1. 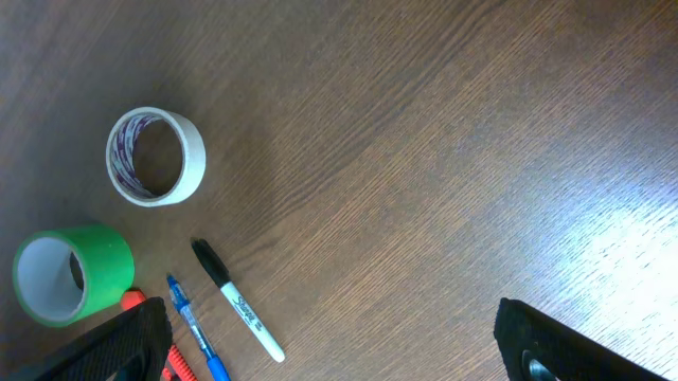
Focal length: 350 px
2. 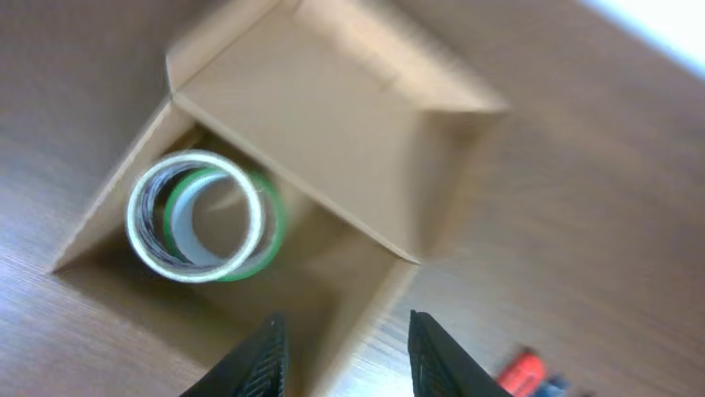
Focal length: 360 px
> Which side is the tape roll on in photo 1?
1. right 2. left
2
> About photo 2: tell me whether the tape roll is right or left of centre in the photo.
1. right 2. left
2
